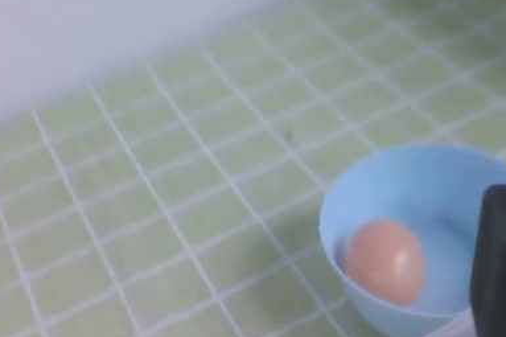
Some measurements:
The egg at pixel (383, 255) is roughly 0.042 metres across.
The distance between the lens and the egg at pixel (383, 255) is 0.426 metres.
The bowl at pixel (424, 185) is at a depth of 0.475 metres.
